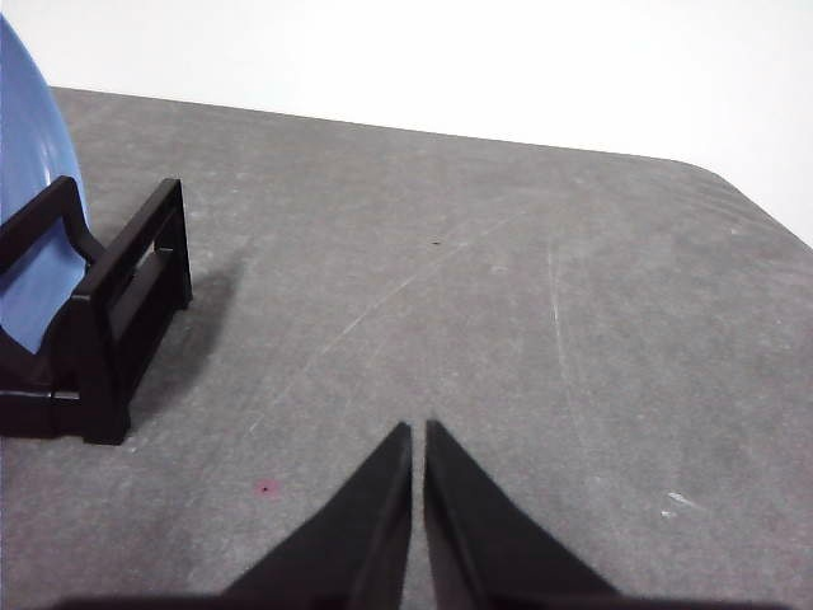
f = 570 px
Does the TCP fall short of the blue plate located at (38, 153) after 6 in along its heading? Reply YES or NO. YES
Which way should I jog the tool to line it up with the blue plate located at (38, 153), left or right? left
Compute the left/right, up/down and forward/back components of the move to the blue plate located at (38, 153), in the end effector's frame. 8.2 in to the left, then 1.4 in up, then 8.7 in forward
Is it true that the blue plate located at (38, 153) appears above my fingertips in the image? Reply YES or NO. YES
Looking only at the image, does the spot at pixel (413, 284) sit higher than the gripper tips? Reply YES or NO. YES
